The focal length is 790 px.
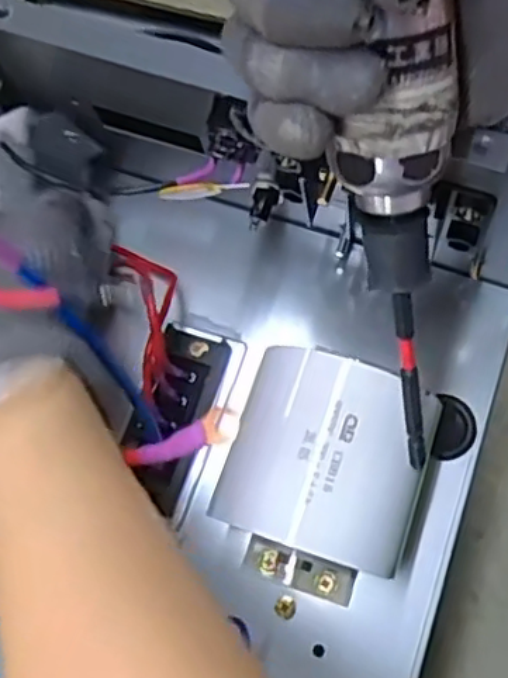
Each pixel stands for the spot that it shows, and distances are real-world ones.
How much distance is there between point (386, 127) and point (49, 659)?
16.9cm

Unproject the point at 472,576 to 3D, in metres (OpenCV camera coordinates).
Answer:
(0.162, 0.173, 0.586)

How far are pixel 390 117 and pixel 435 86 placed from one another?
0.015 m

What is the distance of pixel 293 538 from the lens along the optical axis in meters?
0.287

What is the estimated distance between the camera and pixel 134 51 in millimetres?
282

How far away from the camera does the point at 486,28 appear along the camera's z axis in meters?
0.213

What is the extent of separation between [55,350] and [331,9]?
0.140 metres

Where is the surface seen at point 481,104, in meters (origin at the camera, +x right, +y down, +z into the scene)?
(0.073, -0.075, 0.240)

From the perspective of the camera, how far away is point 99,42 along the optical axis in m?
0.281

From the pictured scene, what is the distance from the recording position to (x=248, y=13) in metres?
0.204

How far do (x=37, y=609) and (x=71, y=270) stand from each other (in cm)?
11.5

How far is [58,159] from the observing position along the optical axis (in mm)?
368

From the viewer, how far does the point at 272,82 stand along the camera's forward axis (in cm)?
20.7

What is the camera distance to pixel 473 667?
0.577m

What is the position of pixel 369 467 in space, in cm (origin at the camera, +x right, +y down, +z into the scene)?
(4.4, 4.7, 29.5)

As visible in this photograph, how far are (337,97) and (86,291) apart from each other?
0.131 meters

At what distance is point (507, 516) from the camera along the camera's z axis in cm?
58.6
